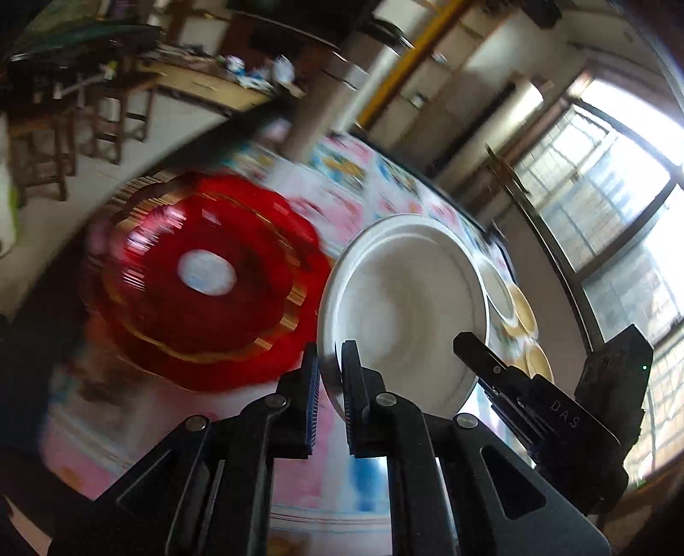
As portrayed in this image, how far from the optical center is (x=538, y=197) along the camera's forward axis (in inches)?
60.70

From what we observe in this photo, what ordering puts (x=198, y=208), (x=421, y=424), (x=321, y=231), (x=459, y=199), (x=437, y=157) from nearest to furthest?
1. (x=421, y=424)
2. (x=198, y=208)
3. (x=321, y=231)
4. (x=459, y=199)
5. (x=437, y=157)

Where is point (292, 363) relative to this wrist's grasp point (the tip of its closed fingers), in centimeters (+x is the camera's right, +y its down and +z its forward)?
(-2.6, 2.5, 4.9)

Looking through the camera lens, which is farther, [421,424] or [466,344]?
[466,344]

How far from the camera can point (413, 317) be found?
0.175 m

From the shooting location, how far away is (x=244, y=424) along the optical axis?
0.214 feet

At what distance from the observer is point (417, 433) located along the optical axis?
0.197 feet

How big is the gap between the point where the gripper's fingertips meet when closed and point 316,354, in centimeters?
2.1

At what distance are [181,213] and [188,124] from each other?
1.890 m

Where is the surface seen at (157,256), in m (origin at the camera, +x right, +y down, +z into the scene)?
(-0.146, -0.020, 0.190)

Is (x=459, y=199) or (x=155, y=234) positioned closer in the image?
(x=155, y=234)

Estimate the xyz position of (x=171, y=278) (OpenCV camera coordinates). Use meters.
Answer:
(-0.131, -0.001, 0.192)

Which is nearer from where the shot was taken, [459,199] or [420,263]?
[420,263]

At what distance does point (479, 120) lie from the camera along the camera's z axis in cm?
159.0

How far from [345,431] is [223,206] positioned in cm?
24.1

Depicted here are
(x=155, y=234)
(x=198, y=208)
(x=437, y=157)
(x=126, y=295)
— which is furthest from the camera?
(x=437, y=157)

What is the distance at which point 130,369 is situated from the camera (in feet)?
0.465

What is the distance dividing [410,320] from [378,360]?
0.115ft

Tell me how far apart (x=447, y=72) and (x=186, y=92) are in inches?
89.32

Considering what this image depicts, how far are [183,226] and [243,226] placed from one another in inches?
2.46

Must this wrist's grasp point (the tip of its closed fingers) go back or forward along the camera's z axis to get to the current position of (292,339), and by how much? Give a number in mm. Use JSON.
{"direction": "forward", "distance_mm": 61}

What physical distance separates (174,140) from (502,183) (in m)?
2.268

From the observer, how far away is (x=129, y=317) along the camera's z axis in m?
0.142

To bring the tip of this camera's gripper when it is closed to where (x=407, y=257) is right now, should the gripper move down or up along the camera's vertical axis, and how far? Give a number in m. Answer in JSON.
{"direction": "up", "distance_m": 0.049}

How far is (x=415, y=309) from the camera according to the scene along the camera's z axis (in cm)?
17.5

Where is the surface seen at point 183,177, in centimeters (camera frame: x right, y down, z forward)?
(-13.8, -9.7, 21.0)

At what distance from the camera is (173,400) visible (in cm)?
15.0
